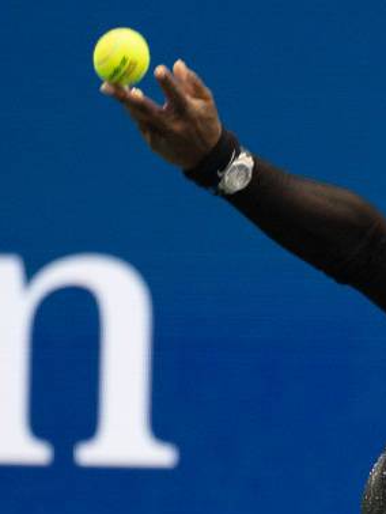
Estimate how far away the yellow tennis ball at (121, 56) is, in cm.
861.8
